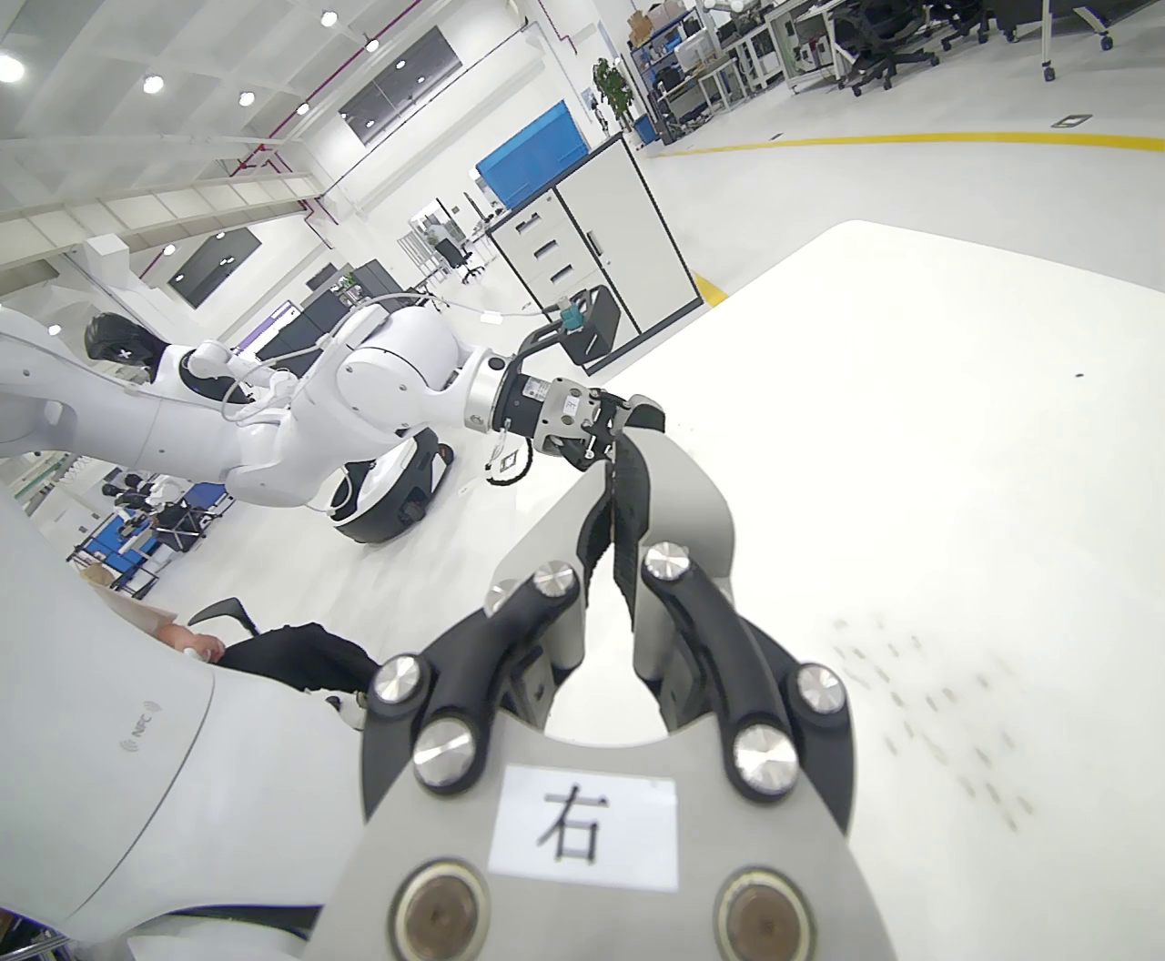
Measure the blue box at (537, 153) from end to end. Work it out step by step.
True size ≈ 41.8 cm
Opposite edges: (492, 188), (576, 125)
Size in pixels = √((576 − 492)² + (188 − 125)²) = 105 px
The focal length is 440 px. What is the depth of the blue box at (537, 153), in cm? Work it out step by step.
Distance from the camera = focal length × true size ÷ size in pixels = 440 × 41.8 ÷ 105 = 175.2 cm
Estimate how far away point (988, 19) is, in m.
3.128
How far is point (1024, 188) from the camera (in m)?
1.619
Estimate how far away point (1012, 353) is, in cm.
31.8
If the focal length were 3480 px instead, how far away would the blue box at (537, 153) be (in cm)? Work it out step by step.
Distance from the camera = focal length × true size ÷ size in pixels = 3480 × 41.8 ÷ 105 = 1385.4 cm
